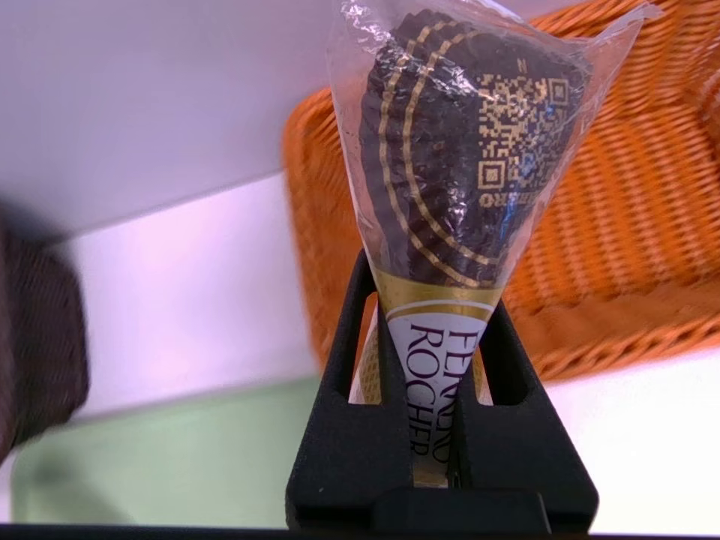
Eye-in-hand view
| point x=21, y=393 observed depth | 31.7cm |
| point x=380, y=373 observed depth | 8.5cm |
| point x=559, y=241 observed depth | 32.0cm |
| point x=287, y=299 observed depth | 37.3cm |
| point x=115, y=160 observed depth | 34.0cm |
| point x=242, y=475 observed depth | 35.1cm |
